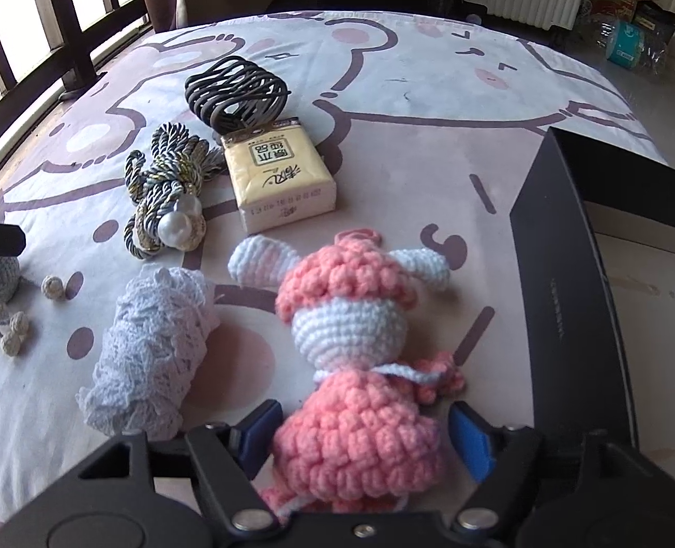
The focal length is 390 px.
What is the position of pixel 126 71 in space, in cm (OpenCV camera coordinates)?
(-29.3, -28.5, 41.9)

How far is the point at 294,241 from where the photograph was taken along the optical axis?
0.21 meters

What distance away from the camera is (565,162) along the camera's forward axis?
14.8 centimetres

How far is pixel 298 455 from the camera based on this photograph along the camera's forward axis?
105 mm

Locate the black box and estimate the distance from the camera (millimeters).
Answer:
(563, 276), 144 millimeters

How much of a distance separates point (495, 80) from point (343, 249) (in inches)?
12.47

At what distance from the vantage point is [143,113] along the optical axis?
1.063 feet

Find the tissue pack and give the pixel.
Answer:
(278, 178)

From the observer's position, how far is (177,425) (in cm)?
14.6

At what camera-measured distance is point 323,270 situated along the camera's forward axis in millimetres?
144

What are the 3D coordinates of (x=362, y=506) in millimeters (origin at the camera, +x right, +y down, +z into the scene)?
(7, 73, 105)

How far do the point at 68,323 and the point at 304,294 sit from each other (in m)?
0.16

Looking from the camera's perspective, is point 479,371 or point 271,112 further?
point 271,112

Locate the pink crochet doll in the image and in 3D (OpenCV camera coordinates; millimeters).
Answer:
(356, 369), at (7, 34, 135)

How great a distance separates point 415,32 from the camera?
0.41m

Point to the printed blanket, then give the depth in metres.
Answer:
(413,85), 0.323 metres

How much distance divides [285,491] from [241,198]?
147 millimetres

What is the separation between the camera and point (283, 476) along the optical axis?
107 mm

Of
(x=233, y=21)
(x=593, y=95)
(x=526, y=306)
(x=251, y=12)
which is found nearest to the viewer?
(x=526, y=306)

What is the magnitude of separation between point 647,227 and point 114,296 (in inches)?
13.52

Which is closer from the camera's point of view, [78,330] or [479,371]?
[479,371]
